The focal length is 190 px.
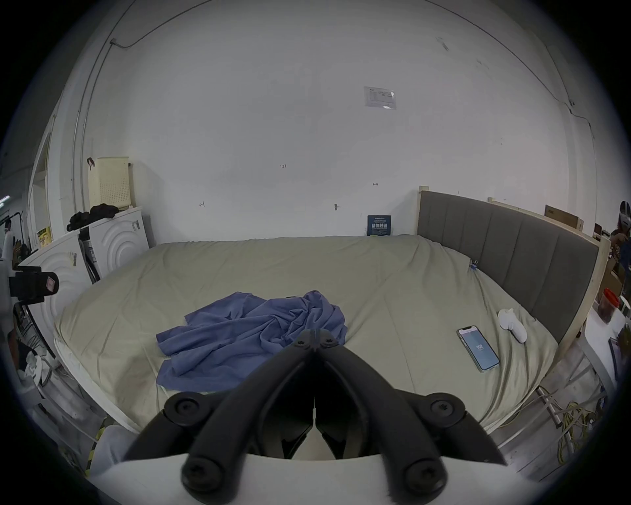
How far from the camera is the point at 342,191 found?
3.936 feet

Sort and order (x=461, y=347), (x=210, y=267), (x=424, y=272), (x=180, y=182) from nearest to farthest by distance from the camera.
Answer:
(x=461, y=347)
(x=424, y=272)
(x=210, y=267)
(x=180, y=182)

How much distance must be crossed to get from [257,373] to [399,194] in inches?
54.02

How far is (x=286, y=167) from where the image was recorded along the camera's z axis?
3.744 ft

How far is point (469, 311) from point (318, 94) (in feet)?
4.65

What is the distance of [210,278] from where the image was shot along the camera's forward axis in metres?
0.67

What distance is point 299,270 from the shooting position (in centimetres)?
74.5

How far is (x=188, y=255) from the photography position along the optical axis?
0.94 m

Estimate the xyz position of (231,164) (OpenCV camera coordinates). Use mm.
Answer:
(-588, -615, 1119)

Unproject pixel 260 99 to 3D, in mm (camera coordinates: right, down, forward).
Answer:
(-380, -1048, 956)

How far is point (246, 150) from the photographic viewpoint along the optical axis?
3.577 feet

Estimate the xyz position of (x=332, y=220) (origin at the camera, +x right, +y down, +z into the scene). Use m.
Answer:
(0.113, -0.223, 1.270)

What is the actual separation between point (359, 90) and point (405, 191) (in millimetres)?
798

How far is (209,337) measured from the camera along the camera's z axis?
37.3cm

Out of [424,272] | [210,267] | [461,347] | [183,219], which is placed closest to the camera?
[461,347]

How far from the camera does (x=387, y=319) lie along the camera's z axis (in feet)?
1.50

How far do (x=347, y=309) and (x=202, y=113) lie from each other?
5.199 ft

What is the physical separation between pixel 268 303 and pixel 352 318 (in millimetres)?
230

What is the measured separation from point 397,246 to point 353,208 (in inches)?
17.20

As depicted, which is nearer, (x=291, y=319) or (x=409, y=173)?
(x=291, y=319)

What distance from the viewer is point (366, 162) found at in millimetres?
1127

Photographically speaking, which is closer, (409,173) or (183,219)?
(409,173)

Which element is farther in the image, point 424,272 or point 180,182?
point 180,182
